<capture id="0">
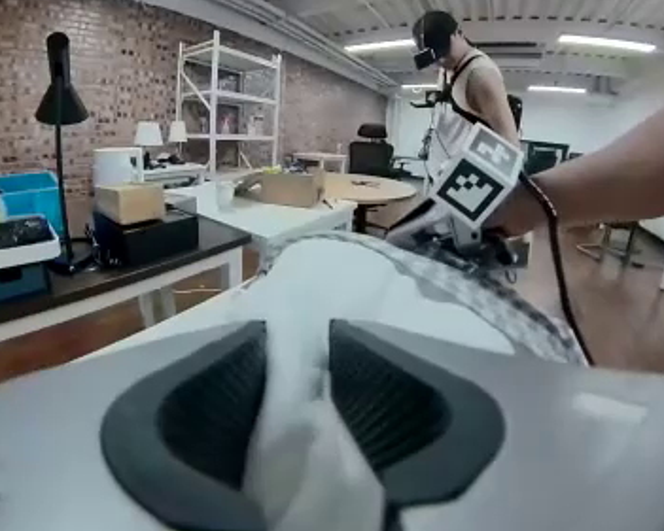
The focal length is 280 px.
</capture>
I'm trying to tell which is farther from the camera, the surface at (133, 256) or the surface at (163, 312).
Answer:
the surface at (163, 312)
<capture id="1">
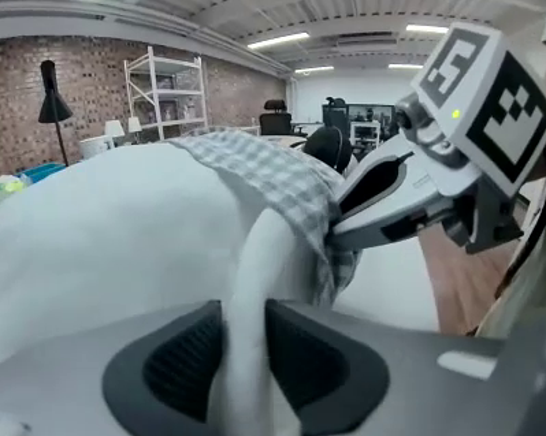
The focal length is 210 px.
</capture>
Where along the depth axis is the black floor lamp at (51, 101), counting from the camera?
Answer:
0.38 metres
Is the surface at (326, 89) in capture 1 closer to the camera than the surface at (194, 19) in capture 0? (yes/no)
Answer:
no
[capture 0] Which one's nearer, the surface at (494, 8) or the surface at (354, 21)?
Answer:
the surface at (494, 8)
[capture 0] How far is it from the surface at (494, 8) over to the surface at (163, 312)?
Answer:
4.87 metres
